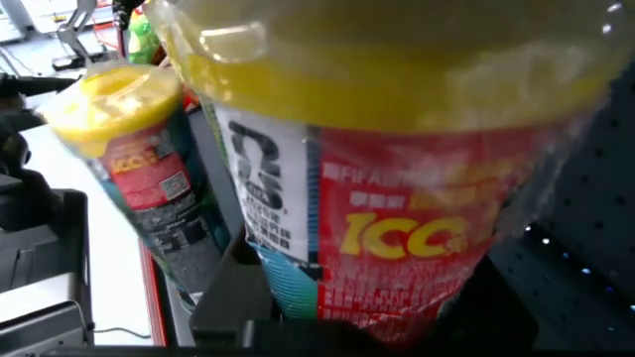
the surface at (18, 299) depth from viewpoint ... 0.43 m.
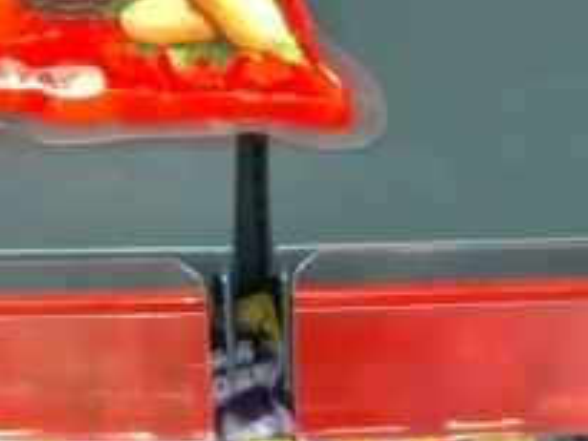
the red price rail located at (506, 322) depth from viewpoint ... 0.28 m.
